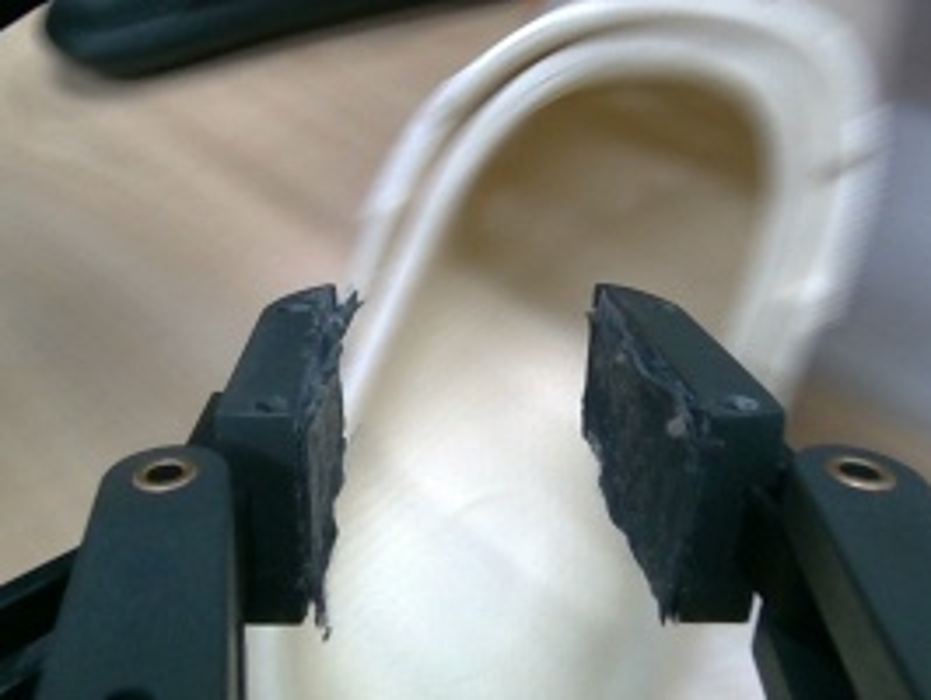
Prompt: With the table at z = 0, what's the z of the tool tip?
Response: 9.6 centimetres

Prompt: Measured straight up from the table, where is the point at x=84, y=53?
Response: 1.9 centimetres

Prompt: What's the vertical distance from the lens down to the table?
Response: 19.0 centimetres

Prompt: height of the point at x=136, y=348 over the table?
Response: 0.0 centimetres

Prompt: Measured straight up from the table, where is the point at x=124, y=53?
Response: 1.7 centimetres

